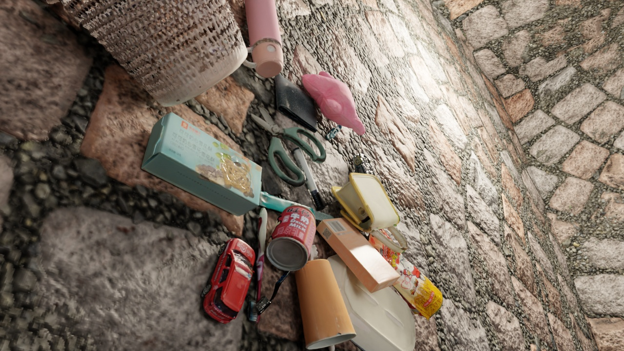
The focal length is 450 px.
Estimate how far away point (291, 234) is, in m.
0.68
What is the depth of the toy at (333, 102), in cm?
101.7
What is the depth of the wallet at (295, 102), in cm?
95.1
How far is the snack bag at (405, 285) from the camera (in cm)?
93.4
